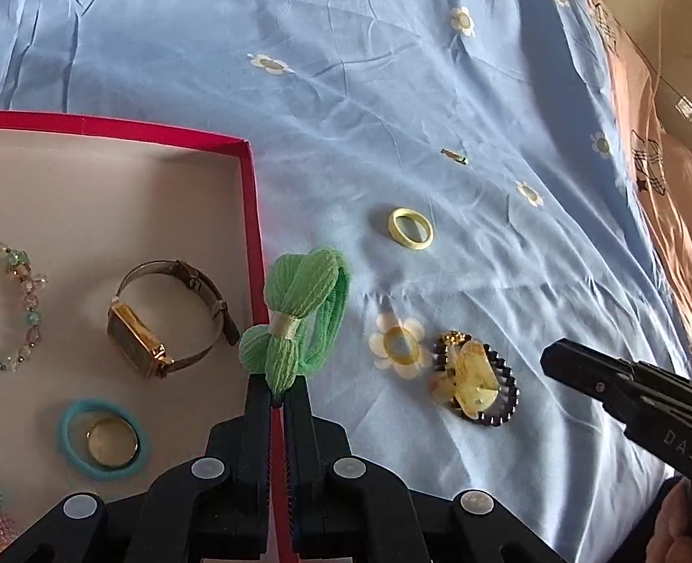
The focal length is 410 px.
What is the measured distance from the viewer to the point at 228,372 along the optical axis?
7.48 inches

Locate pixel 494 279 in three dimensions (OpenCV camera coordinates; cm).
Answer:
(12.5, -0.2, 33.1)

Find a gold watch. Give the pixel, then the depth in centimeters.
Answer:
(166,327), 19.0 centimeters

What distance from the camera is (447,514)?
0.072 metres

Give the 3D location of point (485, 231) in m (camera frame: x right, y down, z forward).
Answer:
(0.126, -0.044, 0.356)

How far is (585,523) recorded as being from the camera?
0.213 m

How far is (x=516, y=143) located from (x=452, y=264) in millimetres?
383

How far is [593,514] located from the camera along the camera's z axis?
0.747 feet

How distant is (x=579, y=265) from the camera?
406 millimetres

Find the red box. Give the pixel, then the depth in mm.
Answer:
(250, 216), 232 mm

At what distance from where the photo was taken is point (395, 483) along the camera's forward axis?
0.074m

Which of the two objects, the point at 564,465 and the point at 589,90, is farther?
the point at 589,90

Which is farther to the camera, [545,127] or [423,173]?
[545,127]

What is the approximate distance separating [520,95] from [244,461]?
2.264 ft

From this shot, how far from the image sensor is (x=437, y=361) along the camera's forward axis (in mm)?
255

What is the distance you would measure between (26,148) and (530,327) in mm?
399

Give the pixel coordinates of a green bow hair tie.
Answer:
(299, 314)

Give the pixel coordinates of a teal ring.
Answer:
(102, 438)

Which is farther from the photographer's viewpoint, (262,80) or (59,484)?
(262,80)

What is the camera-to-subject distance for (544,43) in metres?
0.596

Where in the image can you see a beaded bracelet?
(3, 303)

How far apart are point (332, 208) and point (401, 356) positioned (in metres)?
0.116
